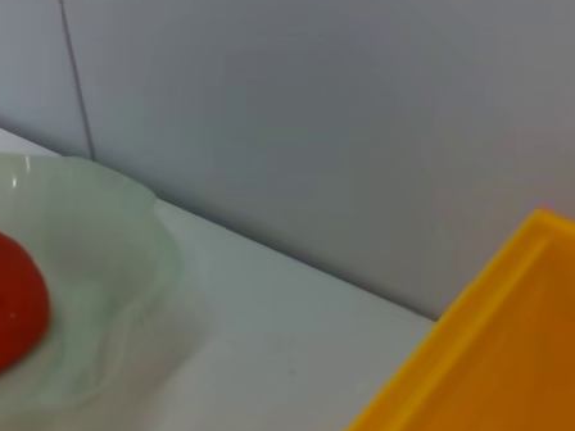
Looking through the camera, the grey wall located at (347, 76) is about 15 in away.
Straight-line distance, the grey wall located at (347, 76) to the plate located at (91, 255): 7 in.
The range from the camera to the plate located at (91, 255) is 17 in.
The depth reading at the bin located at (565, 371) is 13 in.
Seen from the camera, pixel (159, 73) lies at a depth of 19 in.
